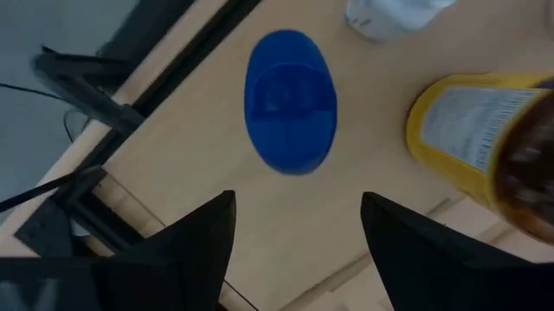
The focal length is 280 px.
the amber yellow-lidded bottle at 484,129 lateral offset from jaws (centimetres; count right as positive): 7.8
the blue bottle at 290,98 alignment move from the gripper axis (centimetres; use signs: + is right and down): [-0.6, -3.9]
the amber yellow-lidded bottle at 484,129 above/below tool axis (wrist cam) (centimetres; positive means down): -2.6
